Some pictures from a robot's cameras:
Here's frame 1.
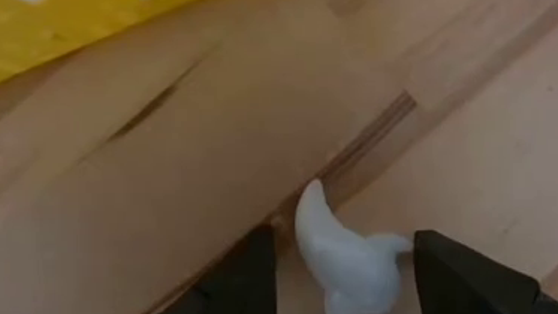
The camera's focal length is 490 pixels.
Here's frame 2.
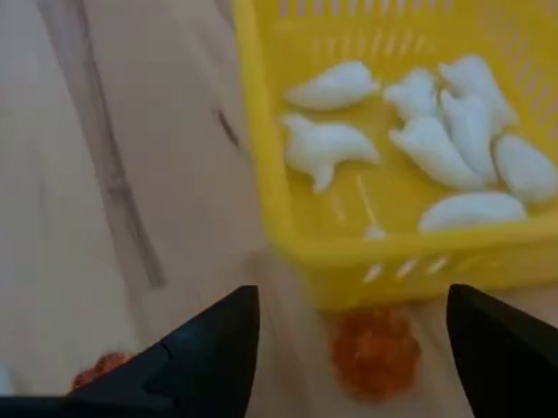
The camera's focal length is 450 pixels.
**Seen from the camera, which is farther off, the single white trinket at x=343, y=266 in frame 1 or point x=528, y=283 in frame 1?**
single white trinket at x=343, y=266 in frame 1

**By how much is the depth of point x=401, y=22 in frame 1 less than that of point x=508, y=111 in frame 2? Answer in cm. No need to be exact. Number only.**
5

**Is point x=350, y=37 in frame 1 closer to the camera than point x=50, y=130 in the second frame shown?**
yes

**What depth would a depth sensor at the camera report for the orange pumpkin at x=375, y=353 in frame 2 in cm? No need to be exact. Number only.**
11

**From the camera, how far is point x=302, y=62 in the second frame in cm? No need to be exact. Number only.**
18

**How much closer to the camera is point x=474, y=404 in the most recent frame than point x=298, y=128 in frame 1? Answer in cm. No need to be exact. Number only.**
2

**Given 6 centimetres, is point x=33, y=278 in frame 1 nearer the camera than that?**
no

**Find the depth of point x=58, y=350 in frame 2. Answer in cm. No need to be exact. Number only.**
12

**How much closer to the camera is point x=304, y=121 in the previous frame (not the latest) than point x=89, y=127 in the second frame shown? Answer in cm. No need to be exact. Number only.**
5

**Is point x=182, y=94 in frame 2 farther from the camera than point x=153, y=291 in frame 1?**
yes

